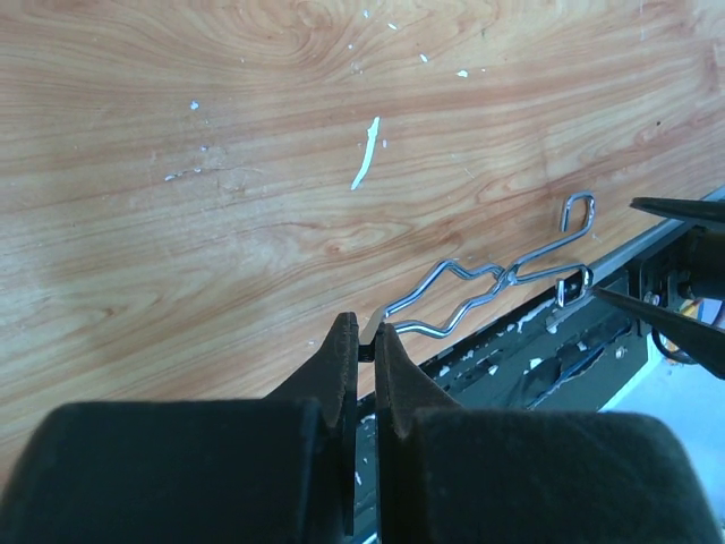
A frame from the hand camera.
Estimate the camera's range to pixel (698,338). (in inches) 7.2
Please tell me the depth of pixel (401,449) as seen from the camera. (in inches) 1.7
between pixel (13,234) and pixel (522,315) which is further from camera pixel (522,315)
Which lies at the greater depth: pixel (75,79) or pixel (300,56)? pixel (300,56)
